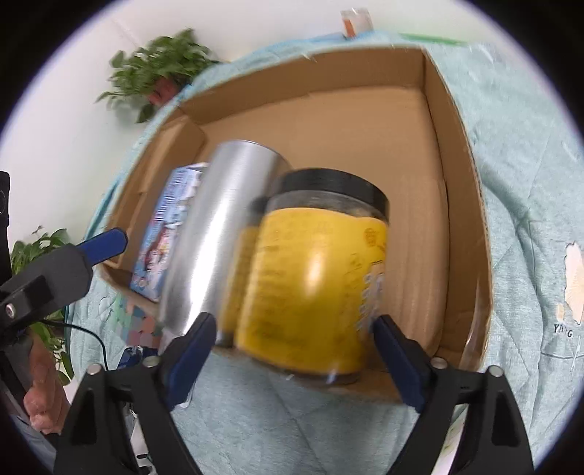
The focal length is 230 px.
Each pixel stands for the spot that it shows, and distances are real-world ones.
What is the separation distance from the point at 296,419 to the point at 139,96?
114.1 centimetres

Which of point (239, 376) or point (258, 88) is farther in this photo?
point (258, 88)

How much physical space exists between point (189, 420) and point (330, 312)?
22.2 centimetres

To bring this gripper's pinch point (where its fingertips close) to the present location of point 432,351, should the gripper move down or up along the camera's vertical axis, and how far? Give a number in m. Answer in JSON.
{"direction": "down", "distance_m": 0.034}

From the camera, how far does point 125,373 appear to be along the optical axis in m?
0.05

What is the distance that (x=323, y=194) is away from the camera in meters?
0.11

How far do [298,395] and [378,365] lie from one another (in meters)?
0.07

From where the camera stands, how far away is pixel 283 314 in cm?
10.1

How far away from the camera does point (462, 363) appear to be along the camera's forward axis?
7.5 cm

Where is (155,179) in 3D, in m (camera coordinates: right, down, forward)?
(-0.196, -0.102, 0.262)

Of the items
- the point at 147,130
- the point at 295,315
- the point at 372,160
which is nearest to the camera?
the point at 295,315

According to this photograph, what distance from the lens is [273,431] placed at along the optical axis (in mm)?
148

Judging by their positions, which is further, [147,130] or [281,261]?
[147,130]

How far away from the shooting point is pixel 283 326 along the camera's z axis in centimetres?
10.0

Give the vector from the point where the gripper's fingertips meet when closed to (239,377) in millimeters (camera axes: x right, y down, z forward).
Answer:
(-51, 79, 50)

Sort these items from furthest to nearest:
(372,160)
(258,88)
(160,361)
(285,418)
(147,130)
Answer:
(147,130) > (258,88) > (372,160) > (285,418) > (160,361)

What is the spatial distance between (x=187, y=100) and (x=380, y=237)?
16.82 inches

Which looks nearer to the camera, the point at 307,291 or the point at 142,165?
the point at 307,291

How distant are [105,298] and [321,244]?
430 millimetres

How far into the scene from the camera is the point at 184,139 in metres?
0.29

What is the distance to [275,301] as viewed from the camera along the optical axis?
0.343 feet

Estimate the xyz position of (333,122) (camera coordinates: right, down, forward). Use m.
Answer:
(0.048, -0.157, 0.237)

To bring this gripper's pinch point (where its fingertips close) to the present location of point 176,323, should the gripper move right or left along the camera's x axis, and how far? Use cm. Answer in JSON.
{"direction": "left", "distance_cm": 8.0}

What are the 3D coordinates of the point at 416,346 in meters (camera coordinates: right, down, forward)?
(0.051, 0.039, 0.076)

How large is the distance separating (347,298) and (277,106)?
324mm

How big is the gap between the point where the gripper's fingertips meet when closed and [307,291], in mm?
34

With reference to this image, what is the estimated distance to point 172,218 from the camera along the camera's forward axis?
0.24 meters
